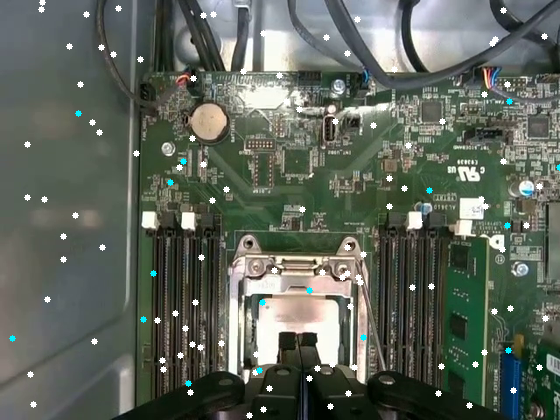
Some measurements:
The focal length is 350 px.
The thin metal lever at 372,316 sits 7.4 inches from the camera.
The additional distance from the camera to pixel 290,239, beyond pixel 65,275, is 2.2 inches.
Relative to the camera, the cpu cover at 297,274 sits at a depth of 7.3 inches.
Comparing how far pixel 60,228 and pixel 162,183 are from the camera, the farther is pixel 162,183.
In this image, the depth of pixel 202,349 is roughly 7.6 inches.
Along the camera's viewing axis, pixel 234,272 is 7.5 inches out.
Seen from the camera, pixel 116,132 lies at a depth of 6.8 inches.
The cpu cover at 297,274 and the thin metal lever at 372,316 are 1.8 inches apart.
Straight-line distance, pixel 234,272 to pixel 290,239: 1.4 inches.
